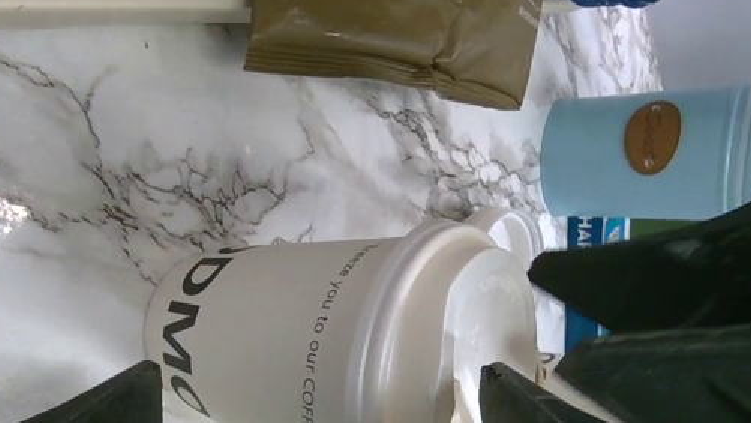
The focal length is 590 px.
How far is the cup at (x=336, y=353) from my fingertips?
1.5 cm.
